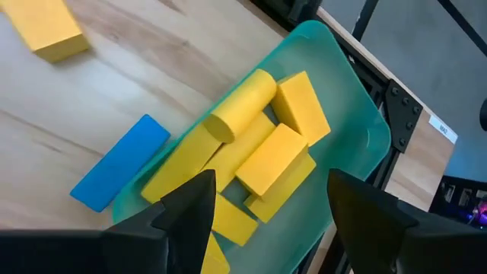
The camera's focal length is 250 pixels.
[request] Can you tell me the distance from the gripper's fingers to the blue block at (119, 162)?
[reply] about 122 mm
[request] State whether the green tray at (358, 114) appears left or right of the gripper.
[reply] right
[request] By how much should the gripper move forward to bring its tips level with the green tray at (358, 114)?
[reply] about 116 mm
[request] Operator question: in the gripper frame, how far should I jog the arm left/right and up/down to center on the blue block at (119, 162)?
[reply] 102 mm left / 23 mm down
